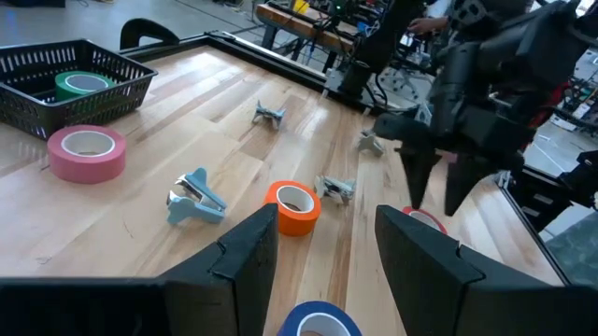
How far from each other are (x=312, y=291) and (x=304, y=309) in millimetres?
31

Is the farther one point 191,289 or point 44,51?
point 44,51

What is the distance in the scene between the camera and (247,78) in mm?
653

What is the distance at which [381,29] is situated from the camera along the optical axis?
626 millimetres

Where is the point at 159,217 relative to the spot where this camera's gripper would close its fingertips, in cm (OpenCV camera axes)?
(-14.2, 2.5, 17.0)

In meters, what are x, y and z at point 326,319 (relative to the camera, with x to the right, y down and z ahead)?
(0.020, 0.119, 0.241)

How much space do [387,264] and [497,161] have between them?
31.7 cm

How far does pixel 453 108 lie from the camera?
0.345 m

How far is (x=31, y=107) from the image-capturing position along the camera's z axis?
27.9 cm

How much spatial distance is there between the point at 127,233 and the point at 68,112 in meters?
0.143

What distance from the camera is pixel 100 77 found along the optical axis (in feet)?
1.295

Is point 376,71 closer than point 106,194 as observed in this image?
No

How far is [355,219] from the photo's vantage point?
38.0 cm

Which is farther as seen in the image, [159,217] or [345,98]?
[345,98]

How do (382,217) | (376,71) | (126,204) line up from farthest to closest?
(376,71) → (126,204) → (382,217)

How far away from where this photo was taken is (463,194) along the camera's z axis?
382 mm

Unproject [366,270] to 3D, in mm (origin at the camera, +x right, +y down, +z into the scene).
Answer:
(68, 105, 316)

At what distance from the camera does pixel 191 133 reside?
0.406 m

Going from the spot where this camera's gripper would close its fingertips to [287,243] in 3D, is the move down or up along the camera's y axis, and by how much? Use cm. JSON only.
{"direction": "down", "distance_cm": 5.5}

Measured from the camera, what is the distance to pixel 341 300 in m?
0.276

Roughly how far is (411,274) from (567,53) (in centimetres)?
32.2

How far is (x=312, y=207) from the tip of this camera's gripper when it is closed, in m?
0.221

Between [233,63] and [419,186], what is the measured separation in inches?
20.56

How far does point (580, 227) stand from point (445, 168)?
392 mm

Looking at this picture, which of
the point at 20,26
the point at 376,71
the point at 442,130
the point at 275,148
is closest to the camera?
the point at 442,130

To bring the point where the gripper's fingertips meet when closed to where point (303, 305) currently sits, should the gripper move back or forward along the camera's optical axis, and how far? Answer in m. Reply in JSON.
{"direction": "forward", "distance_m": 0.135}

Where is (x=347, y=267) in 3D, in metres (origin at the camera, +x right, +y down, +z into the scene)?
(0.047, 0.100, 0.311)
